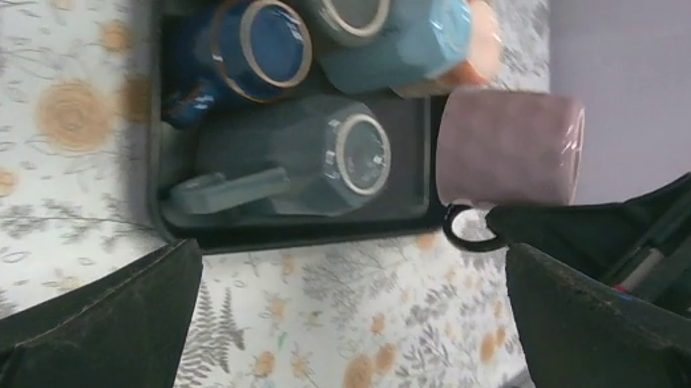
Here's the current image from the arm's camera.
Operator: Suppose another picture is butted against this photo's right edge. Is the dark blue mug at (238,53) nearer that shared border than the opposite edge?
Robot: No
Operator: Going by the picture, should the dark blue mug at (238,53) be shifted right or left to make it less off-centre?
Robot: Right
